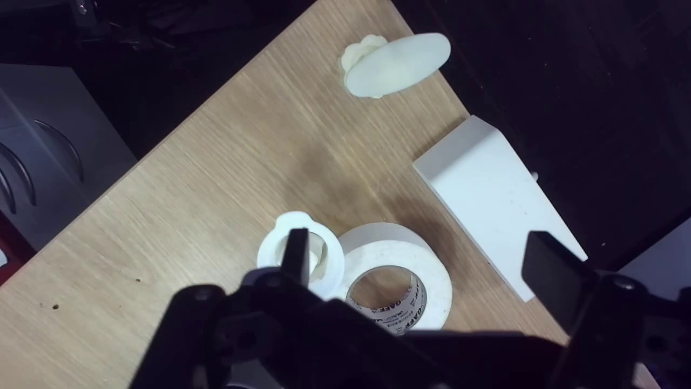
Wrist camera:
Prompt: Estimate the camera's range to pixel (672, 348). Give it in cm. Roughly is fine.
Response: 11

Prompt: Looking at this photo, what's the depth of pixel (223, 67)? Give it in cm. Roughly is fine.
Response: 104

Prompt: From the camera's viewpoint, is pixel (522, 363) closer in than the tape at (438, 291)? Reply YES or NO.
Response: YES

